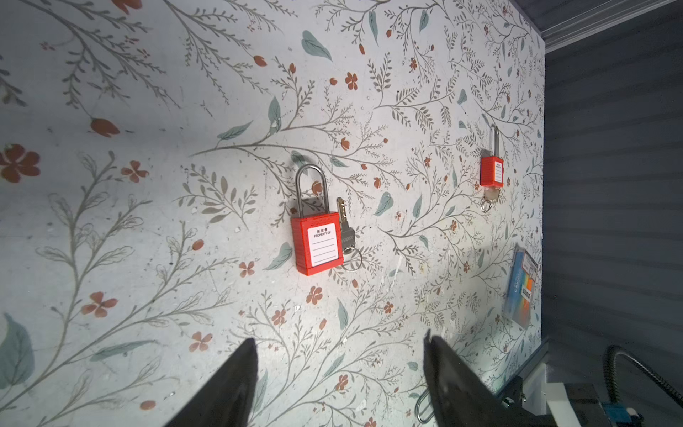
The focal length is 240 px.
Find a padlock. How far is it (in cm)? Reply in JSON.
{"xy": [316, 230], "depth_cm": 20.0}
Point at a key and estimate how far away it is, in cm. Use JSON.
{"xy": [349, 233], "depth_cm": 24.4}
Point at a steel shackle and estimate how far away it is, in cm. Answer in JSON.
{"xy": [307, 166], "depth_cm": 20.4}
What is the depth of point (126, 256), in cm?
14.6
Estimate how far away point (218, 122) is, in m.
0.173
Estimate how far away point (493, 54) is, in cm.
42.3
